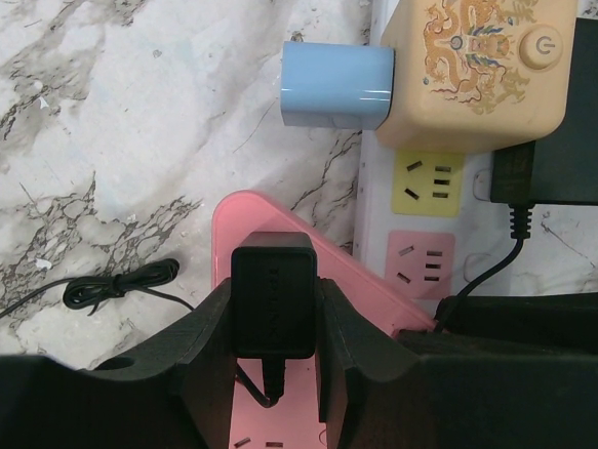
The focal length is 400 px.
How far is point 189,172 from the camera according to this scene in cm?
22.0

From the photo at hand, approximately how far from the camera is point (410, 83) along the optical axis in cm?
13.7

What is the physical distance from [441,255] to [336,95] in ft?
0.32

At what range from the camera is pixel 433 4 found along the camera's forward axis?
13.2 centimetres

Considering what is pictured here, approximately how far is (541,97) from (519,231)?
6.1 cm

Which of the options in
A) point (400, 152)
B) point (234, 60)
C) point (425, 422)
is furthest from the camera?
point (234, 60)

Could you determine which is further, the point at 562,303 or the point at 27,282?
the point at 27,282

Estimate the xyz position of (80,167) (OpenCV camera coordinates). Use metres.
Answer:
(-0.118, -0.031, 0.216)

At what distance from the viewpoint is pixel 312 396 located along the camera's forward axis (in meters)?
0.17

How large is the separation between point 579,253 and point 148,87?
10.36 inches

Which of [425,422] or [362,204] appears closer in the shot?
[425,422]

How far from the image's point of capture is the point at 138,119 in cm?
21.6

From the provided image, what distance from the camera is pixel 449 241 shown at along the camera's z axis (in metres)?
0.20

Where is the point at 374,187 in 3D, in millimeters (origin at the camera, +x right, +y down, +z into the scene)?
(37, -18, 198)

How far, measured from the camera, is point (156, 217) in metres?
0.22

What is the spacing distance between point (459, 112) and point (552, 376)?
0.12 metres

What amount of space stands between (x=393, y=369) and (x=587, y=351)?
108 mm

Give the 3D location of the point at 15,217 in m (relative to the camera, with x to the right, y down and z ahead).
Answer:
(-0.154, -0.004, 0.217)

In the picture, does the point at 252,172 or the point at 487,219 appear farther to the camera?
the point at 252,172

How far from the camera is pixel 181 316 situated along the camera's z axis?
225 mm

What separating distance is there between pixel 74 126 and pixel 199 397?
0.608 feet

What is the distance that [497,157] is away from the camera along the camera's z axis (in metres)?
0.18

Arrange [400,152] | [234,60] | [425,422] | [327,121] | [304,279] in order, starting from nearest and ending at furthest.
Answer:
[425,422] → [304,279] → [327,121] → [400,152] → [234,60]
